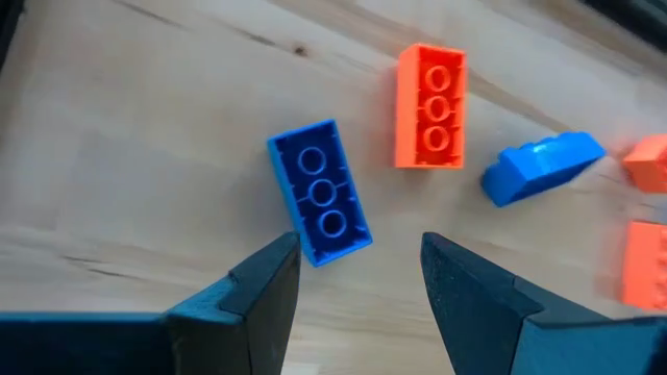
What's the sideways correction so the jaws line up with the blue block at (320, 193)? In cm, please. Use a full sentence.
The lateral shift required before the jaws line up with the blue block at (320, 193) is 1.8 centimetres left.
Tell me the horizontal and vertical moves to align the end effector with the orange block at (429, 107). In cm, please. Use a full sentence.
The lateral and vertical move bringing the gripper in line with the orange block at (429, 107) is 3.9 centimetres right and 3.6 centimetres up.
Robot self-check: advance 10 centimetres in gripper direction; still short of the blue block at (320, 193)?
no
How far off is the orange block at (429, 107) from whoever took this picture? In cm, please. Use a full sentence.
The estimated depth of the orange block at (429, 107) from the camera is 17.9 centimetres.
